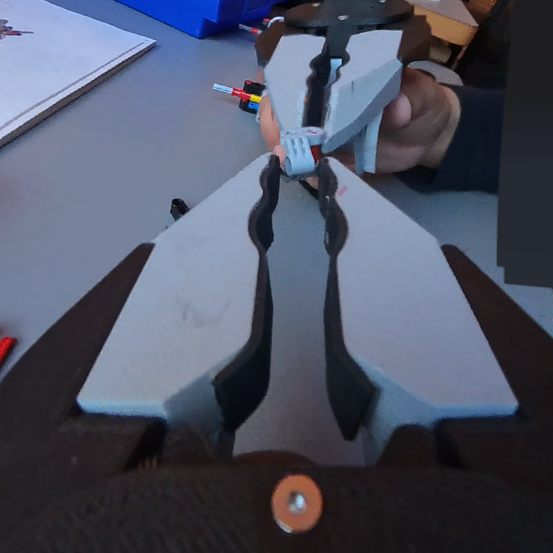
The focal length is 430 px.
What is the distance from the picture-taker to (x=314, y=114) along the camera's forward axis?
6.33 inches

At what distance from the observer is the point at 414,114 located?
0.245 metres

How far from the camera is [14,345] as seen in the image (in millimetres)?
182

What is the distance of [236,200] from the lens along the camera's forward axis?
108 millimetres

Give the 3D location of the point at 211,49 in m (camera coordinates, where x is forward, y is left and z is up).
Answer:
(0.422, 0.068, 0.240)

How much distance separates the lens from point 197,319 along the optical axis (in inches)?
3.17

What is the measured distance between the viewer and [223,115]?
1.120 feet

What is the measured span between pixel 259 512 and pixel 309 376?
15.4 cm

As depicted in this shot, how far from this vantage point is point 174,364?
0.074 meters

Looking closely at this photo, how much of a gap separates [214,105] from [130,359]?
31.6 centimetres

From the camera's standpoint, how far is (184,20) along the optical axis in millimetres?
422

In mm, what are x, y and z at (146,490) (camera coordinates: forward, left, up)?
(57, 15, -24)

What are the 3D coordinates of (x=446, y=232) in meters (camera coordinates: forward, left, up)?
(0.315, -0.128, 0.035)

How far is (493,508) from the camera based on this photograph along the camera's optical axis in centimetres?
5.4
